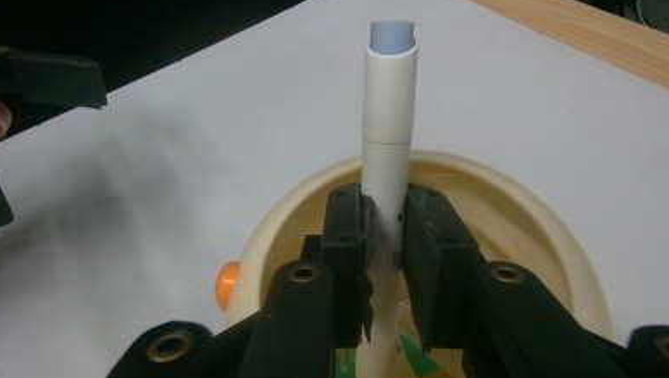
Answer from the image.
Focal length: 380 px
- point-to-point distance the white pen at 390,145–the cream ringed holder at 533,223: 5.1 centimetres
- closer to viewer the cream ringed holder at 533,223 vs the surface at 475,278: The surface at 475,278
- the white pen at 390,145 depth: 7.9 centimetres
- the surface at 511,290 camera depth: 6.2 centimetres
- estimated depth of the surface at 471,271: 7.0 centimetres
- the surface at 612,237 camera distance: 19.4 centimetres
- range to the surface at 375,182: 8.2 centimetres
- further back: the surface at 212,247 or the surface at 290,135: The surface at 290,135
